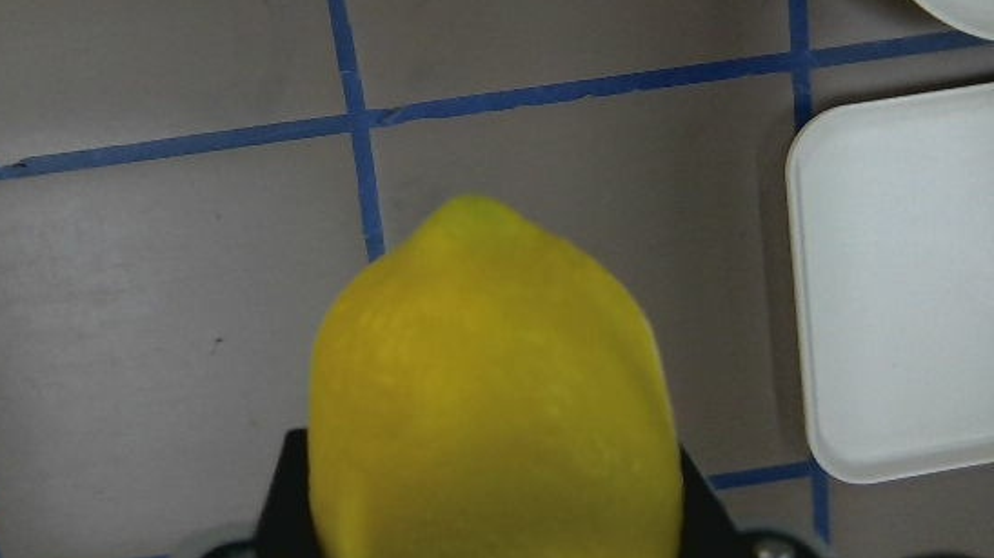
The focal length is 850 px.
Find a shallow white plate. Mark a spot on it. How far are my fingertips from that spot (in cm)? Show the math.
Where the fingertips would meet: at (478, 471), depth ≈ 16.0 cm
Shallow white plate: at (891, 189), depth ≈ 45.9 cm
Ahead = object depth − fingertip depth = 45.9 − 16.0 = 29.9 cm
Right of the fingertips ≈ 24.6 cm
Down from the fingertips ≈ -4.5 cm
Total distance = √(ahead² + right² + down²) = √(29.9² + 24.6² + (-4.5)²) = 39.0 cm
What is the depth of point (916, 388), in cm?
48.1
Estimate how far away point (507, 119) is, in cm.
44.7
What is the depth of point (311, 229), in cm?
45.4
